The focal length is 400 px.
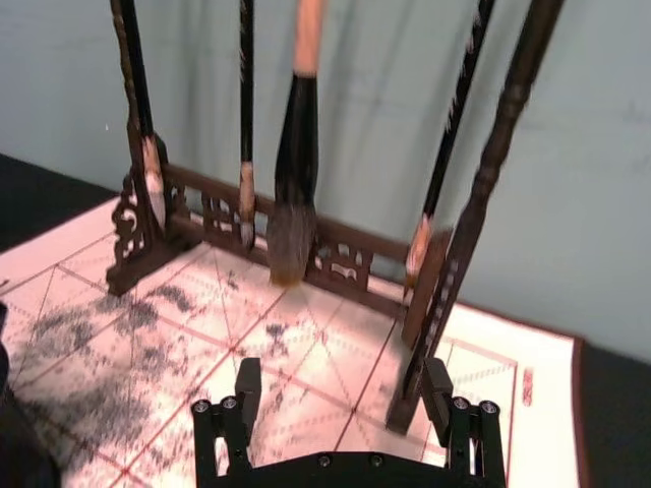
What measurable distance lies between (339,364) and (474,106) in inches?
8.53

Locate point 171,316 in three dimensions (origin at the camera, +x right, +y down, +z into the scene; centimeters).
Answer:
(-12.1, 5.8, 31.9)

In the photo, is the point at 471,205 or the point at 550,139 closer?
the point at 471,205

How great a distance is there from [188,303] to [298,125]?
7.53 inches

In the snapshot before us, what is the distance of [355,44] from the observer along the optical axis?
1.011ft

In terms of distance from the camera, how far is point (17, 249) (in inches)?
14.56

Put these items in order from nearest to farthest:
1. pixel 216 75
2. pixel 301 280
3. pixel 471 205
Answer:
pixel 471 205 < pixel 301 280 < pixel 216 75

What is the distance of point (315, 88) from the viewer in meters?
0.208

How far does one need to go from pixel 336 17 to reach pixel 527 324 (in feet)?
0.973

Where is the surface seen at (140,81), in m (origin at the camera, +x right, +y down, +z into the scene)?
(-0.120, -0.107, 0.262)

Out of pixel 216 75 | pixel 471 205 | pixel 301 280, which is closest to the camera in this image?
pixel 471 205

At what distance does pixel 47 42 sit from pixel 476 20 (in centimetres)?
45.8

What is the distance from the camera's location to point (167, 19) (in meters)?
0.358

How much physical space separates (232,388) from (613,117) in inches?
12.45

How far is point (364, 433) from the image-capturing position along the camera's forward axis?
9.93 inches

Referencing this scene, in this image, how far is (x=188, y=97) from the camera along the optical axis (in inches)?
15.30

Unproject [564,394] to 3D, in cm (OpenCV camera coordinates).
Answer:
(17.5, 11.0, 28.9)

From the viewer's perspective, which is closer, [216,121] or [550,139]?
[550,139]

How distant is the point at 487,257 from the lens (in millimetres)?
348

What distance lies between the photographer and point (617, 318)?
330 millimetres

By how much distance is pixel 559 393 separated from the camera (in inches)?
11.39

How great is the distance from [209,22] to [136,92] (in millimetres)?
125

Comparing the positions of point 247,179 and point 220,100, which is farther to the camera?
point 220,100
